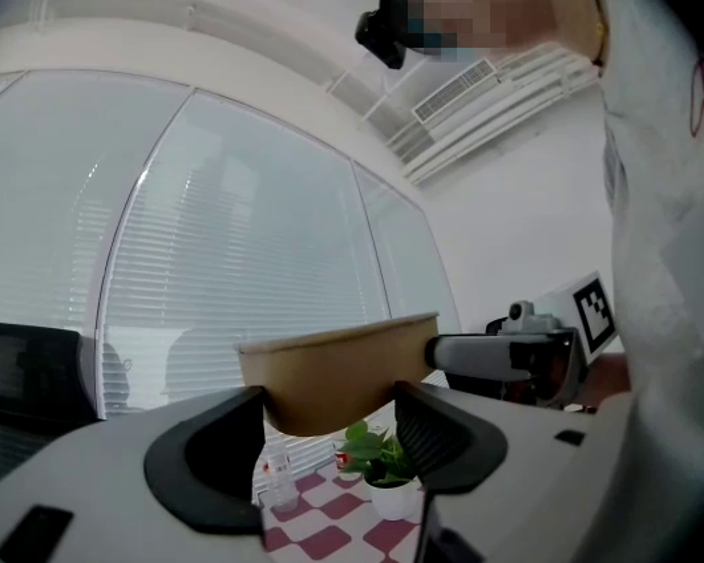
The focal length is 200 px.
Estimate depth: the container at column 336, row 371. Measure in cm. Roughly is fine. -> Roughly 8 cm from the viewpoint.
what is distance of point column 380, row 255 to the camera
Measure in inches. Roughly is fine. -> It's about 44 in away.
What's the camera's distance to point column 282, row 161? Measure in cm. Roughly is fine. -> It's about 84 cm away.
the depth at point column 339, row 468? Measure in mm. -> Roughly 394 mm.
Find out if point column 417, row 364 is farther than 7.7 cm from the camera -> yes
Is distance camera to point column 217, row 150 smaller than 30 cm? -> no
